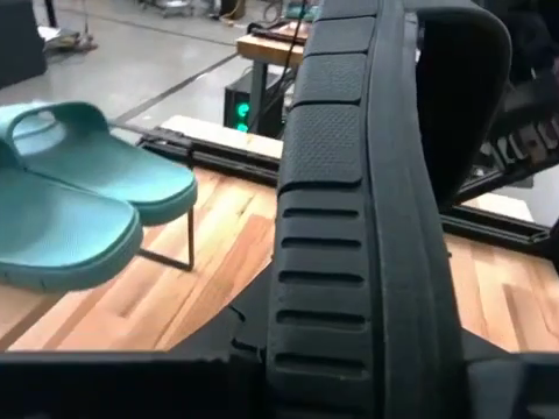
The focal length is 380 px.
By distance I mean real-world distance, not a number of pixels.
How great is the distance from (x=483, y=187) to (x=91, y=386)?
0.639 m

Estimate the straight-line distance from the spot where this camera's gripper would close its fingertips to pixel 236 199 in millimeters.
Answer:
543

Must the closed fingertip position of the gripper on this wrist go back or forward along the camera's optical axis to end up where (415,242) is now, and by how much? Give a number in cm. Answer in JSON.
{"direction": "back", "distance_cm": 4.5}

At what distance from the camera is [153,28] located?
492.2 centimetres

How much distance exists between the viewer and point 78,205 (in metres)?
0.294

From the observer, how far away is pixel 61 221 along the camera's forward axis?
27.8cm

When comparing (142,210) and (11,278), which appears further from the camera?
(142,210)

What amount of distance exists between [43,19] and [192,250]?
474.0 centimetres

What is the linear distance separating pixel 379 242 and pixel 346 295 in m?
0.011

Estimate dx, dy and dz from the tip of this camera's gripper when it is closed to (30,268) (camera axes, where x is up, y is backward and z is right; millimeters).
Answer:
(-17, -132, -171)

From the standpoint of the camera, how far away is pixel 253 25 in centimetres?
188.8

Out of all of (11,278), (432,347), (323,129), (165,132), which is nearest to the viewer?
(432,347)

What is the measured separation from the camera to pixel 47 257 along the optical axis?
0.247 metres

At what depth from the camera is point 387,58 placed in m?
0.087

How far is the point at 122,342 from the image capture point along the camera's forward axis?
40.3 centimetres

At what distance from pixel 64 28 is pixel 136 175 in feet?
15.204

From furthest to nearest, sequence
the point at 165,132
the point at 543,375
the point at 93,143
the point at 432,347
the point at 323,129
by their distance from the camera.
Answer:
the point at 165,132 → the point at 93,143 → the point at 323,129 → the point at 432,347 → the point at 543,375

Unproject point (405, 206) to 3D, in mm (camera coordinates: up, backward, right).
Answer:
(1, -68, 23)

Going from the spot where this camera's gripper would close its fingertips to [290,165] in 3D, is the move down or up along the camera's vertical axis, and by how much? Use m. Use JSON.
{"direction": "up", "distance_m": 0.029}

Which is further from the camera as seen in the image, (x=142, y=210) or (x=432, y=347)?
(x=142, y=210)

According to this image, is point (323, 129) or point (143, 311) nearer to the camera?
point (323, 129)

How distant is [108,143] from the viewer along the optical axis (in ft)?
1.272

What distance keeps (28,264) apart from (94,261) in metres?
0.040

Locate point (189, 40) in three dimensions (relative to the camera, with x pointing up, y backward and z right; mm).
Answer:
(2108, -4714, -1121)

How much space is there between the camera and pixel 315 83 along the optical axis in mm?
86

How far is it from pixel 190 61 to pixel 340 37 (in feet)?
14.342

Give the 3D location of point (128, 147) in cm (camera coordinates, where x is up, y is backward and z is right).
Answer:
(6.4, -38.8, -15.4)
